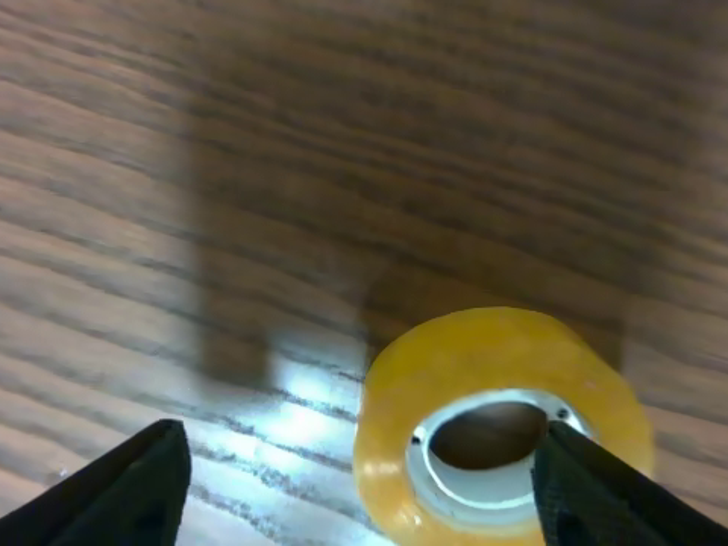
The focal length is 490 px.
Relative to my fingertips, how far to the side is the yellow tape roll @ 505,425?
right 3.5 cm
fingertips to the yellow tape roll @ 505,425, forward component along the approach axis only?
1.6 cm
